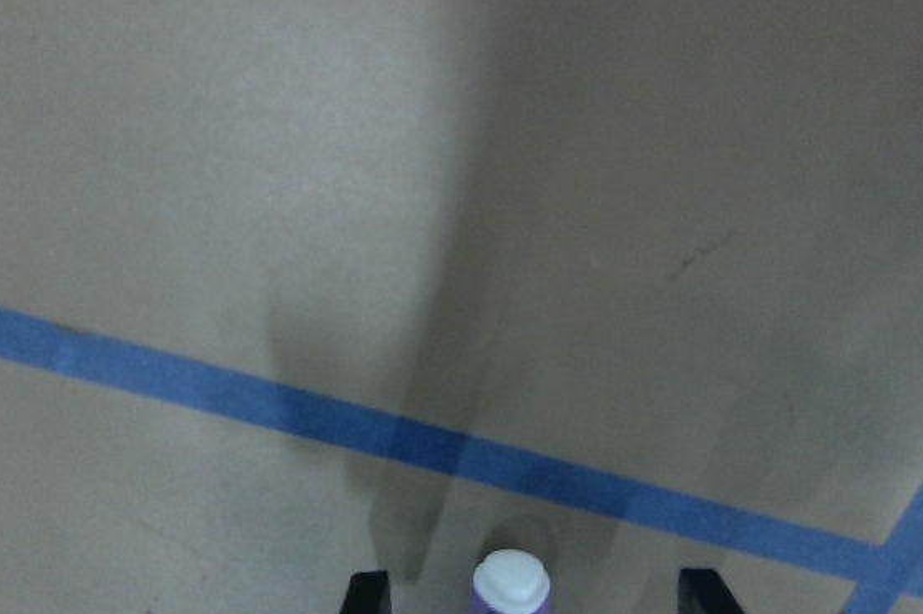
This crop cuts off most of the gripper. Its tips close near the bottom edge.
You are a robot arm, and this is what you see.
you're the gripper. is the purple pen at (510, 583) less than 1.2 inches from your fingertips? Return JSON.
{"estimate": true}
